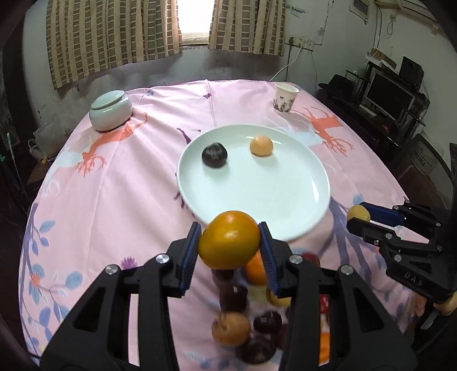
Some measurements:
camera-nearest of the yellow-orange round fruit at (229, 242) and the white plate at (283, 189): the yellow-orange round fruit
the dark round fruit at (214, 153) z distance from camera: 30 centimetres
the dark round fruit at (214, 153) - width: 4 centimetres
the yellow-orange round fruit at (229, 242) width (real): 4 centimetres
